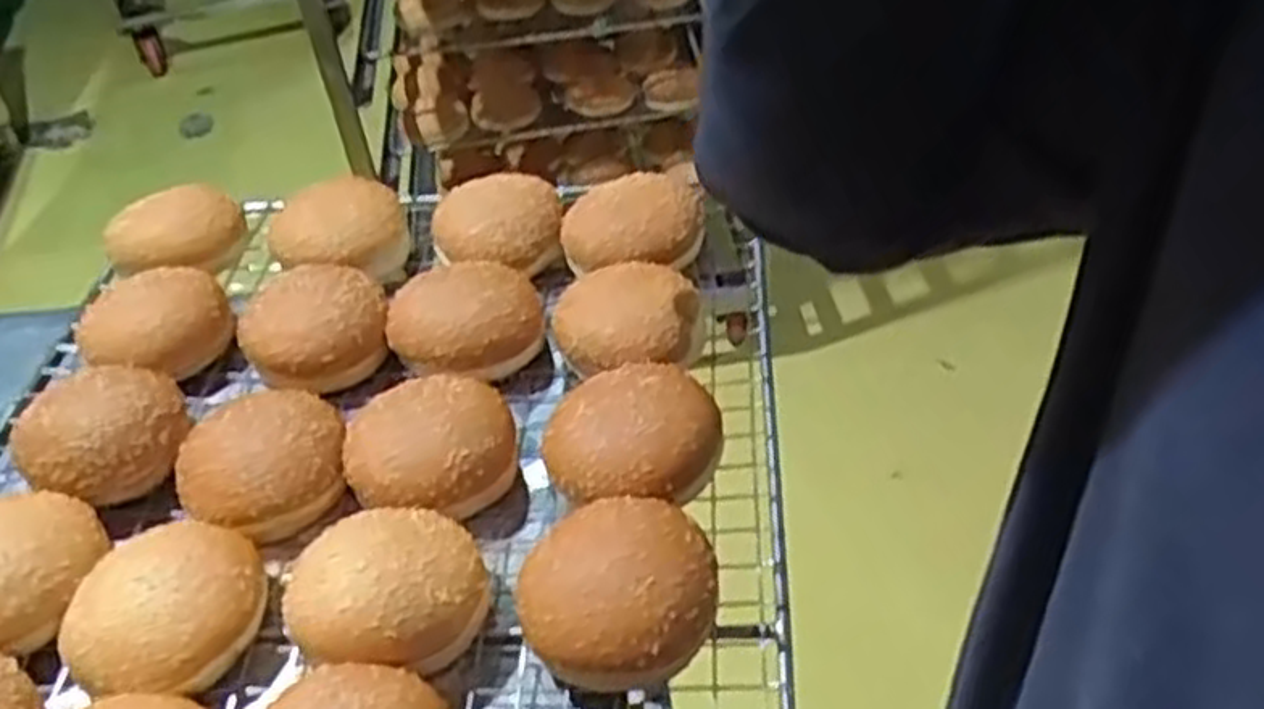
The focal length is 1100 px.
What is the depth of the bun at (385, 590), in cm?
60.3
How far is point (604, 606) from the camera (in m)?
0.56
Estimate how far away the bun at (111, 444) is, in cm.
71.1
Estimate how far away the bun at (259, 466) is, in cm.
68.9
